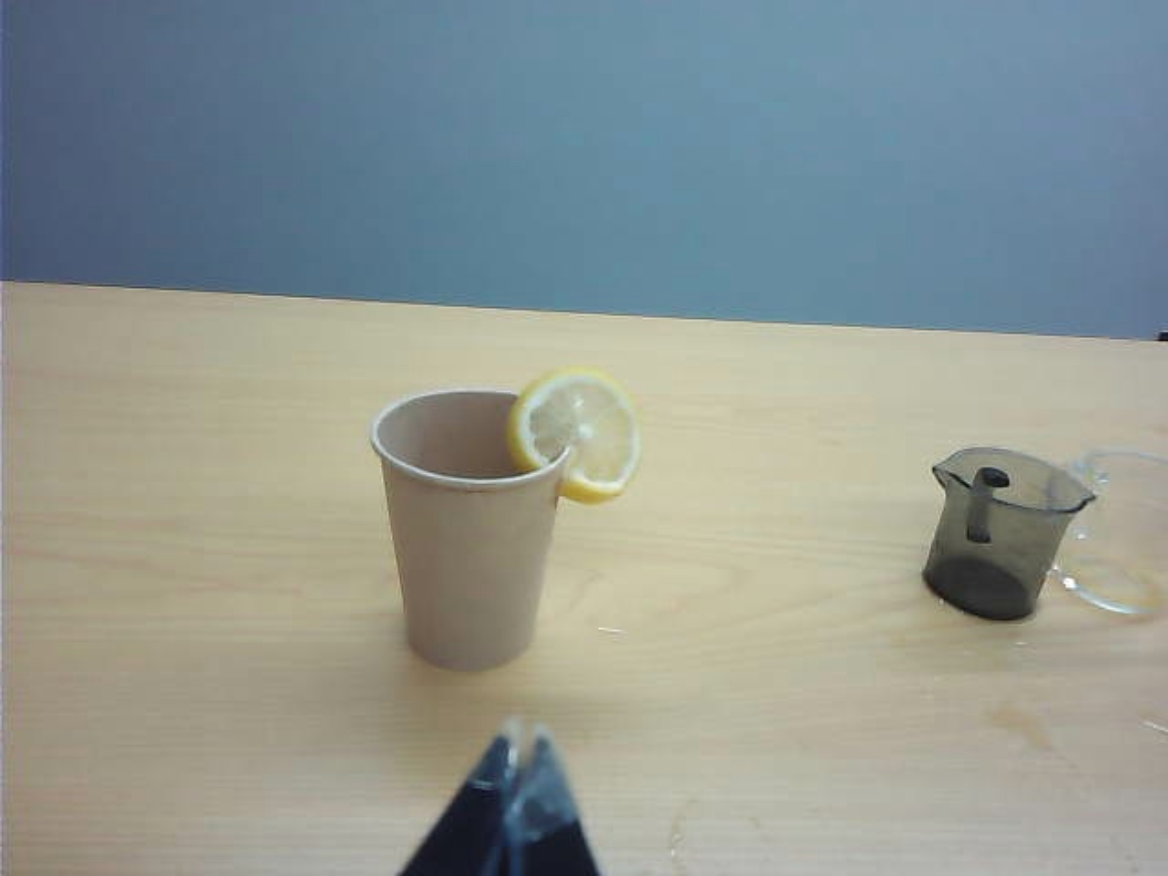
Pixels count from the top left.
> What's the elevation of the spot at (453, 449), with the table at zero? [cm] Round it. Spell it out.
Seven centimetres.
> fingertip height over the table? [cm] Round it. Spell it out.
Sixteen centimetres.
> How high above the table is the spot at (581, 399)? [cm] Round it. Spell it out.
Eleven centimetres.
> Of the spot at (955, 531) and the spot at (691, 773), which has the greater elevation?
The spot at (955, 531).
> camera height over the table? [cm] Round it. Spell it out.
Twenty-four centimetres.
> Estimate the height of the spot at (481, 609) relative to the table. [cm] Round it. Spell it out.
Three centimetres.
